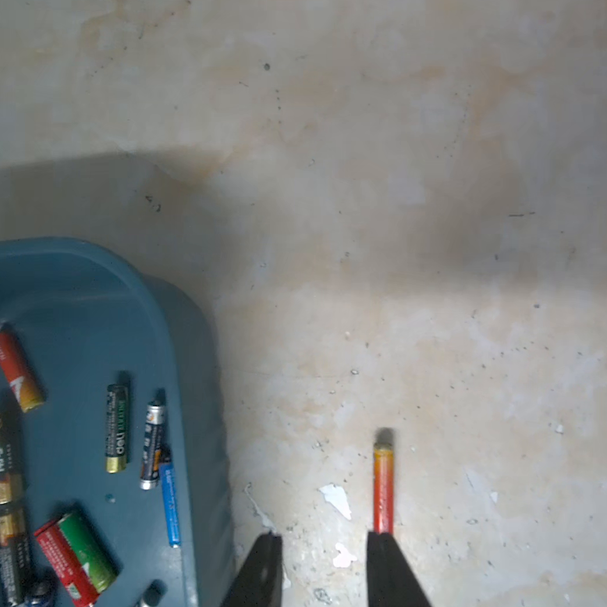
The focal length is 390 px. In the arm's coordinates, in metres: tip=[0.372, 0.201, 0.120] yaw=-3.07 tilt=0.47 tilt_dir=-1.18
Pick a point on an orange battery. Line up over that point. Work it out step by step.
Orange battery: at (383, 484)
Where the gripper would land: (340, 438)
Gap right in the image ≈ 0.022 m
Gap up in the image ≈ -0.018 m
Image right, in the arm's axes = (cos(yaw), sin(yaw)) = (cos(-3.07), sin(-3.07)) = (-0.997, -0.072)
Image up, in the arm's axes = (-sin(yaw), cos(yaw)) = (0.072, -0.997)
Move = gap right * image right + gap up * image up = 0.022 * (-0.997, -0.072) + (-0.018) * (0.072, -0.997) = (-0.023, 0.016) m
Goal = tip + move = (0.372, 0.201) + (-0.023, 0.016) = (0.349, 0.217) m
Length of the move = sqrt((-0.023)^2 + 0.016^2) = 0.028 m
Lined up before the move (within 0.02 m)? 0.028 >= 0.02, so no
